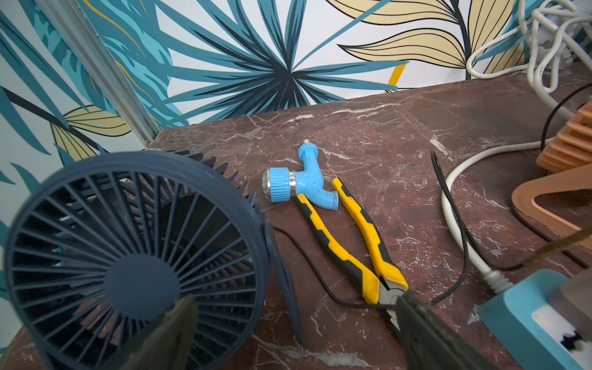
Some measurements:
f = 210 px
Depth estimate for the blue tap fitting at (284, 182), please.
22.8 centimetres
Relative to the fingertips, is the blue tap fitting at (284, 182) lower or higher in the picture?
higher
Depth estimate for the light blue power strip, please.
13.3 centimetres
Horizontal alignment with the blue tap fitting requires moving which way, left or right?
left
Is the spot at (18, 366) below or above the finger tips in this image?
below
